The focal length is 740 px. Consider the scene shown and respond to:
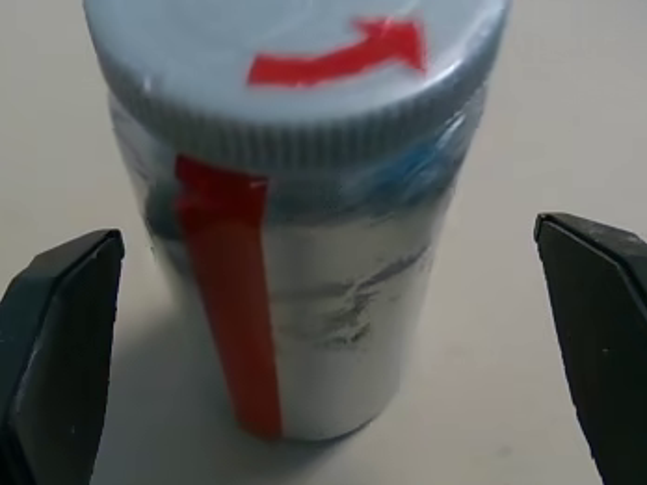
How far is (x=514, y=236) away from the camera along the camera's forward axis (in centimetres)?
20.2

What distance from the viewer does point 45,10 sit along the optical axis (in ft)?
0.77

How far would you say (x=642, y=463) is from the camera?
0.302 feet

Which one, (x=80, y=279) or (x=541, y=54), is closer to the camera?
(x=80, y=279)

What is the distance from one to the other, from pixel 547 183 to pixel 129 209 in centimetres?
11.8

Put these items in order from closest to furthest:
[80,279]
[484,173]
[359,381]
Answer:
[80,279] < [359,381] < [484,173]

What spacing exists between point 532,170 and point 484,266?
0.121 feet

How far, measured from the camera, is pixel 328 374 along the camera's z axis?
0.440ft

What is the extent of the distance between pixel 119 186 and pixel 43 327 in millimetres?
119

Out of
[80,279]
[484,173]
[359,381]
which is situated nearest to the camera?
[80,279]

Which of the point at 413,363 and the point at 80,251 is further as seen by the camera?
the point at 413,363

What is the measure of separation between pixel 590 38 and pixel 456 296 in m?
0.11

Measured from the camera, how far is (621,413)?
97mm

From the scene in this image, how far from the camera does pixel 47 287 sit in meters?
0.10

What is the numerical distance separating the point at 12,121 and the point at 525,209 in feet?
0.49

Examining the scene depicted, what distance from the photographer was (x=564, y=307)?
0.12 metres

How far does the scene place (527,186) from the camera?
21.1 centimetres

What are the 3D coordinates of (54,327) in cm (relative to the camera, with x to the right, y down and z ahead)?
(-3.4, 1.1, 9.0)

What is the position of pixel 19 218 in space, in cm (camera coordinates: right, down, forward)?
(-8.3, -0.7, 19.5)

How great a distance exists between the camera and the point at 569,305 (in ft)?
0.37

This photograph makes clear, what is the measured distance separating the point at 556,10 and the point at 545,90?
0.04 meters

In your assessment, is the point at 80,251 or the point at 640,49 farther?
the point at 640,49

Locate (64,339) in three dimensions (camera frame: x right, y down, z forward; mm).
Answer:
(-33, 12, 93)
